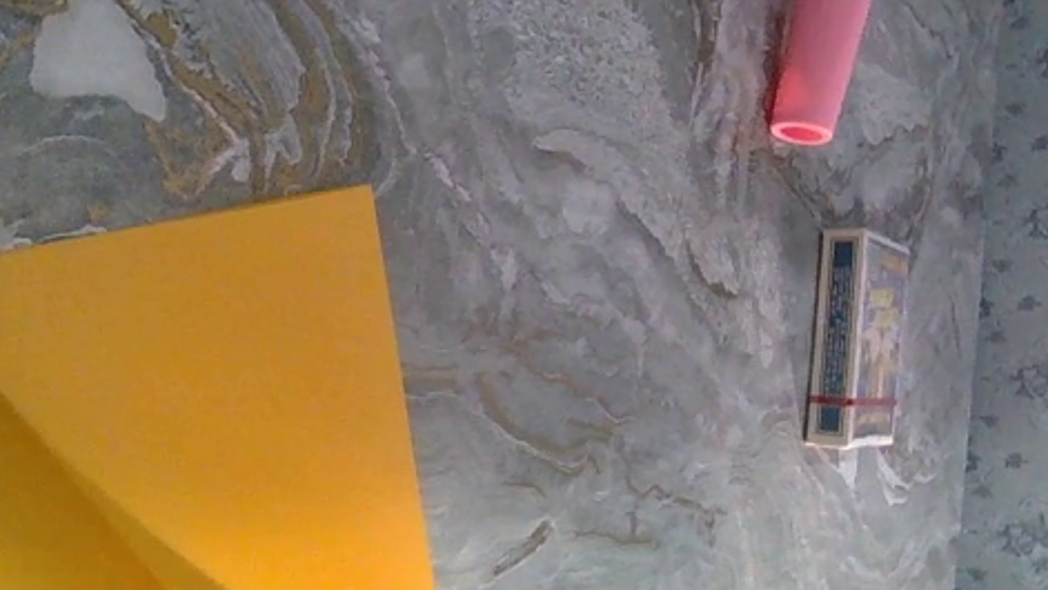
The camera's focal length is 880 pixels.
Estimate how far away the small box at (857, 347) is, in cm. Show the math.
Actual size ≈ 8.8 cm
Edge pixels: (848, 447), (868, 229)
Size in pixels = √((868 - 848)² + (447 - 229)²) = 219 px
Distance = focal length · actual size / size in pixels = 880 · 8.8 / 219 = 35.4 cm
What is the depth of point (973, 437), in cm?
64.8
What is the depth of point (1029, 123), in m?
0.622
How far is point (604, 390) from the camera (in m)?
0.250
